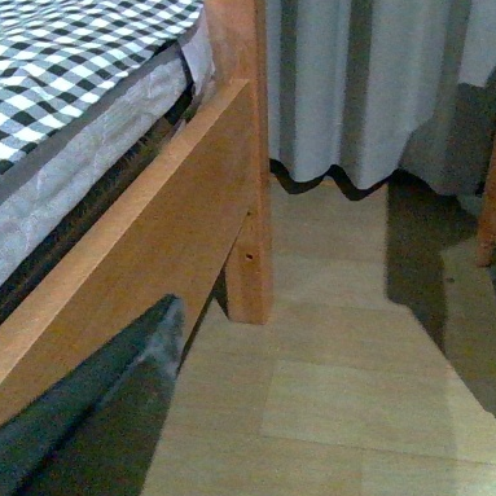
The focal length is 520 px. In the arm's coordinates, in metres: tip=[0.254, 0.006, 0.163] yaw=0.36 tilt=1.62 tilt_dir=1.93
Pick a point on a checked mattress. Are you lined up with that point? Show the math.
Checked mattress: pixel (23, 60)
Spot straight below the gripper: below the image
Offset right in the image ≈ -0.181 m
Offset up in the image ≈ 0.228 m
Image right, in the arm's axes = (cos(yaw), sin(yaw)) = (cos(0.36), sin(0.36)) = (0.936, 0.352)
Image up, in the arm's axes = (-sin(yaw), cos(yaw)) = (-0.352, 0.936)
Move = offset right * image right + offset up * image up = -0.181 * (0.936, 0.352) + 0.228 * (-0.352, 0.936) = (-0.250, 0.150) m
Goal = tip + move = (0.254, 0.006) + (-0.250, 0.150) = (0.004, 0.156) m
Distance to move = sqrt((-0.250)^2 + 0.150^2) = 0.292 m
Lined up (within 0.02 m)? 0.292 >= 0.02, so no
